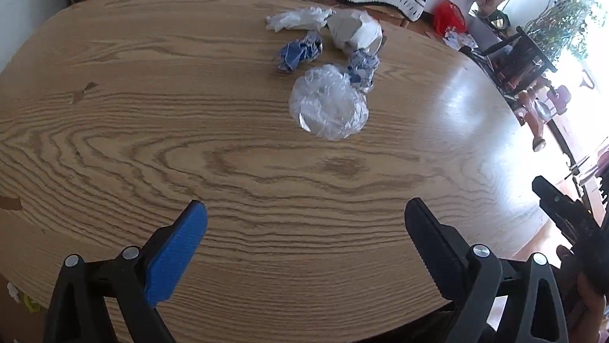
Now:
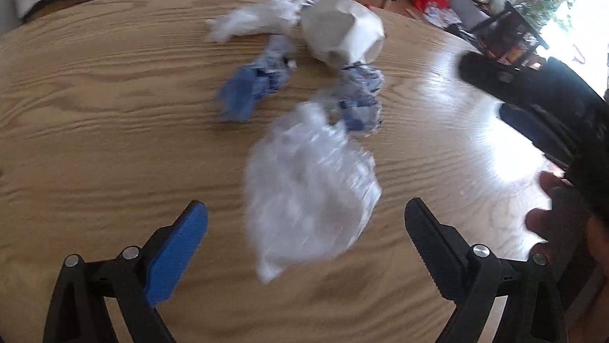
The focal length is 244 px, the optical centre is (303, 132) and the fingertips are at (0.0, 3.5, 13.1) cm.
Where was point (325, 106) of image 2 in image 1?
[339, 67]
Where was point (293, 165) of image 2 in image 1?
[317, 86]
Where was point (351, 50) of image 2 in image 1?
[358, 42]
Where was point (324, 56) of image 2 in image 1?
[341, 45]
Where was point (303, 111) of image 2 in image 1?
[326, 65]
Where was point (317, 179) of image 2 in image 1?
[330, 92]
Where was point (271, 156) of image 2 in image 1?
[307, 81]
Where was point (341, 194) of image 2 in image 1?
[343, 103]
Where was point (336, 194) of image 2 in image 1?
[340, 100]
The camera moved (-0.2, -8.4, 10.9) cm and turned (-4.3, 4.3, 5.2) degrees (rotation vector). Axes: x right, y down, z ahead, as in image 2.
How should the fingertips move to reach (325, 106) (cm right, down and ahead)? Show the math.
In image 1: (339, 67)
Lens distortion: small
Without the rotation = (339, 67) rotated by (4.3, -4.3, -5.2) degrees = (314, 45)
Parallax in y = 45 - 106 = -61 px
Pixels from centre = 45 - 132 = -87 px
Depth = (focal length · move down - pixels from centre · move ahead) / parallax = (244 · (-8.4) - (-87) · 10.9) / (-61) = (-2049.6 - (-948.3)) / (-61) = -1101.3 / (-61) = 18.1 cm
Right of the camera = (x - centre x) · depth / focal length = (325 - 303) · 18.1 / 244 = 1.6 cm
Down from the camera = (y - centre y) · depth / focal length = (106 - 132) · 18.1 / 244 = -1.9 cm
From the fingertips = (right, down, depth) - fingertips = (1.6, -1.9, 18.1) - (0.0, 3.5, 13.1) = (1.6, -5.4, 5.0) cm
Between the fingers? no
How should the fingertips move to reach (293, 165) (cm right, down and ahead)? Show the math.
In image 1: (317, 86)
Lens distortion: small
Without the rotation = (317, 86) rotated by (4.3, -4.3, -5.2) degrees = (294, 67)
Parallax in y = 67 - 165 = -98 px
Pixels from centre = 67 - 132 = -65 px
Depth = (focal length · move down - pixels from centre · move ahead) / parallax = (244 · (-8.4) - (-65) · 10.9) / (-98) = (-2049.6 - (-708.5)) / (-98) = -1341.1 / (-98) = 13.7 cm
Right of the camera = (x - centre x) · depth / focal length = (293 - 303) · 13.7 / 244 = -0.6 cm
Down from the camera = (y - centre y) · depth / focal length = (165 - 132) · 13.7 / 244 = 1.9 cm
From the fingertips = (right, down, depth) - fingertips = (-0.6, 1.9, 13.7) - (0.0, 3.5, 13.1) = (-0.6, -1.6, 0.6) cm
Between the fingers? maybe
